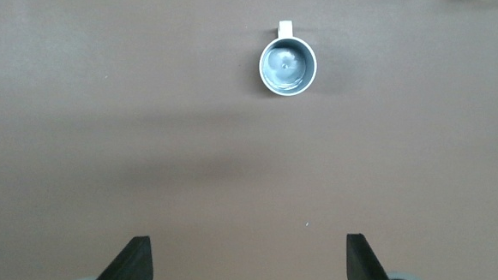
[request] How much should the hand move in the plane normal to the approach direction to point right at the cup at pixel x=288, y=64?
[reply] 4.2 centimetres to the right; 10.5 centimetres up.
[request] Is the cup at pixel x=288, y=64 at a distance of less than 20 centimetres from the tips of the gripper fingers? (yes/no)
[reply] No.
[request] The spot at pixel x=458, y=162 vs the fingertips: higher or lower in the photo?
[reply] Higher.
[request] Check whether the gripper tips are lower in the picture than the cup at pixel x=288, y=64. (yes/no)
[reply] Yes.
